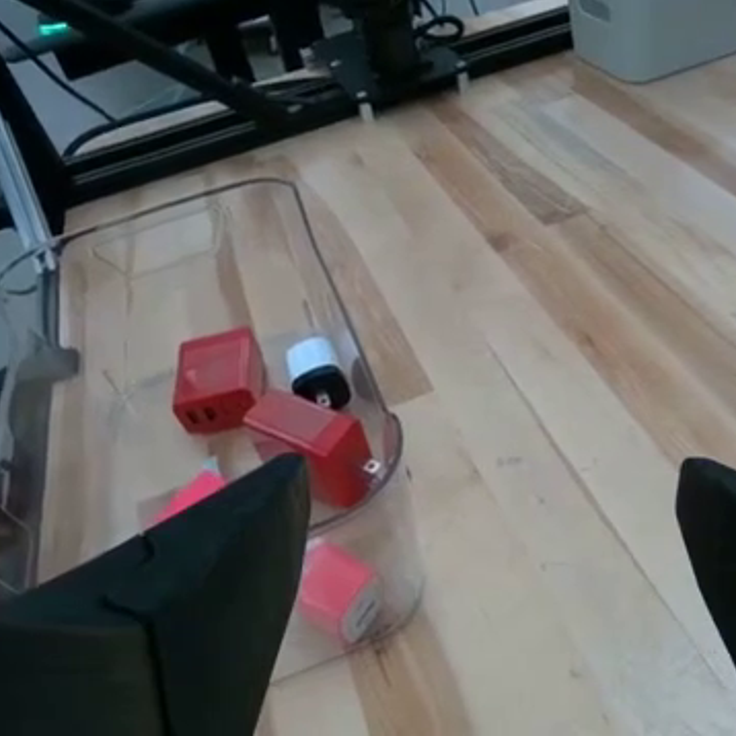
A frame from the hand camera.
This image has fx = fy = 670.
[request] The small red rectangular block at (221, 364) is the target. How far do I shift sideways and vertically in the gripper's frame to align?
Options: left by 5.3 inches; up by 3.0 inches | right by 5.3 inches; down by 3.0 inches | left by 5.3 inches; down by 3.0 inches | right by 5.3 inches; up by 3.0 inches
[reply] left by 5.3 inches; down by 3.0 inches
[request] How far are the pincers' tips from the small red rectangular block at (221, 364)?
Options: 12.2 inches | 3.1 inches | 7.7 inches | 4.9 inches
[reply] 12.2 inches
